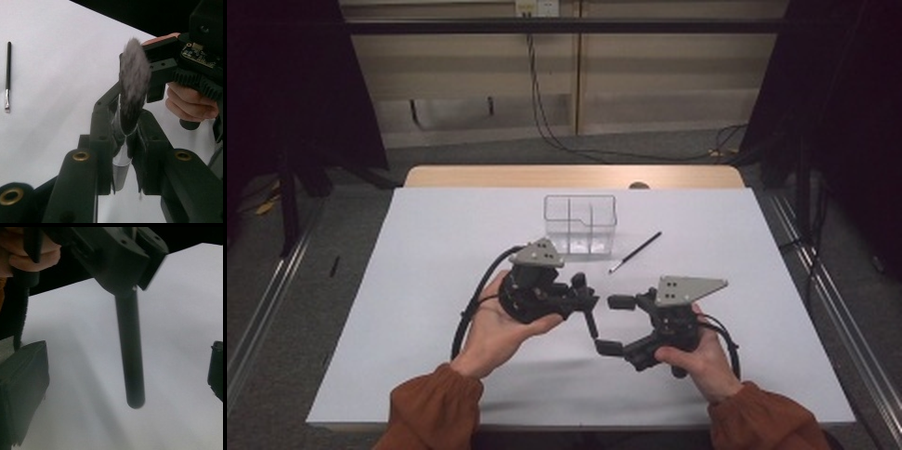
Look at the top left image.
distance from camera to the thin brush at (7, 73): 284 millimetres
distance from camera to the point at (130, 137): 87 millimetres
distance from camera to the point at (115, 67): 360 millimetres
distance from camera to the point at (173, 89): 206 millimetres
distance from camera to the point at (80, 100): 292 millimetres
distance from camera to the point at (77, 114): 274 millimetres
